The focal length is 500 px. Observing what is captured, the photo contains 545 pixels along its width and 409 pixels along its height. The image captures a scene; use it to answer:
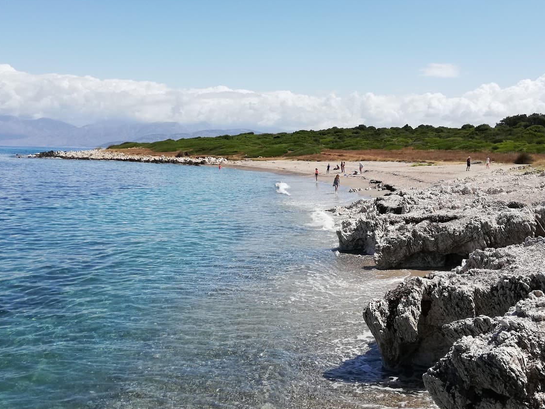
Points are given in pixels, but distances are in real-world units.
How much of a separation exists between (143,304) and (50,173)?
202 ft

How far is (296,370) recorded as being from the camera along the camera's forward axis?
8482mm

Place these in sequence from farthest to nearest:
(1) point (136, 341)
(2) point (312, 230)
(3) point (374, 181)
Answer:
(3) point (374, 181)
(2) point (312, 230)
(1) point (136, 341)

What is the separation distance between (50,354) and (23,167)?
80.3 meters

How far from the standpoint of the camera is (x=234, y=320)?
11.1 meters

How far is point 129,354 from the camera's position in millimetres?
9515

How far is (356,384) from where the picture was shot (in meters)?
7.85

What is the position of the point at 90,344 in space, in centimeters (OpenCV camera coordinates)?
(-351, 271, 1012)

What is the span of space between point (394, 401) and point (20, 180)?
54526 mm

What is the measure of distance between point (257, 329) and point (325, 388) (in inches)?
113

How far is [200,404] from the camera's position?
7.55 m

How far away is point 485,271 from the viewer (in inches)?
329

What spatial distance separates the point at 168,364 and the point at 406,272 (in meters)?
7.55

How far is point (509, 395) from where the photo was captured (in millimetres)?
4672

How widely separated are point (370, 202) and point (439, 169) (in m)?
30.7

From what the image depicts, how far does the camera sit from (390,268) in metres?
14.6

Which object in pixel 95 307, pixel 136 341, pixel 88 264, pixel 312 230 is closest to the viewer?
pixel 136 341

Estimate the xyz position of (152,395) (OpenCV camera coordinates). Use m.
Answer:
(-1.82, 2.91, 7.90)

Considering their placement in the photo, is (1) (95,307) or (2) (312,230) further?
(2) (312,230)

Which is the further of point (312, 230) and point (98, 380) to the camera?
point (312, 230)

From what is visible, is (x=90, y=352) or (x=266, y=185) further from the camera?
(x=266, y=185)

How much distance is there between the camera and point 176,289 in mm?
13753

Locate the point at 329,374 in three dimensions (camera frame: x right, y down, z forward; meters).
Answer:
(0.95, 2.79, 8.26)
